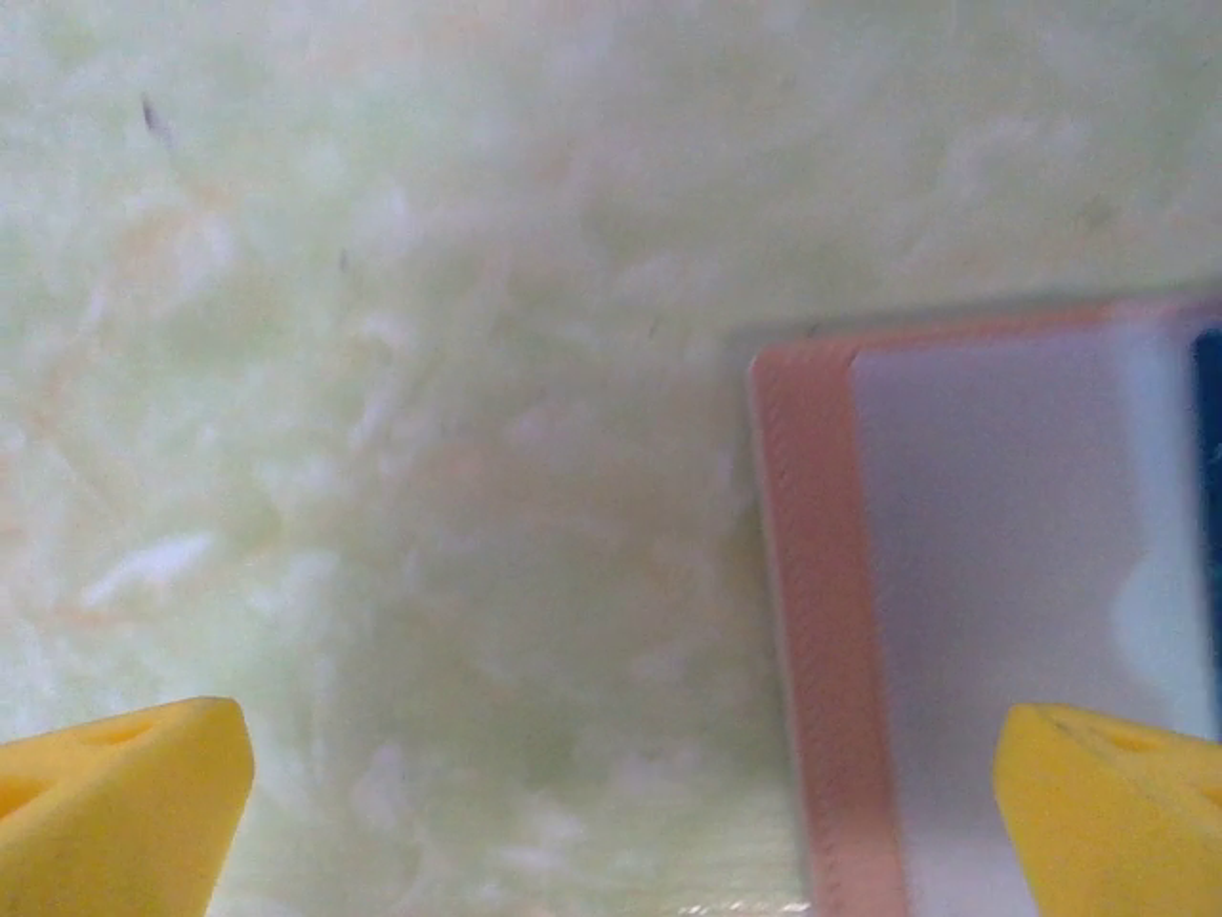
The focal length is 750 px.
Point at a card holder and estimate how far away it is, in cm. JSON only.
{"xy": [982, 482], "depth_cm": 12.7}
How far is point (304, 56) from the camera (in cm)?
14.8
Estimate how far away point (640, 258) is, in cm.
13.8
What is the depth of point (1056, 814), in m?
0.082
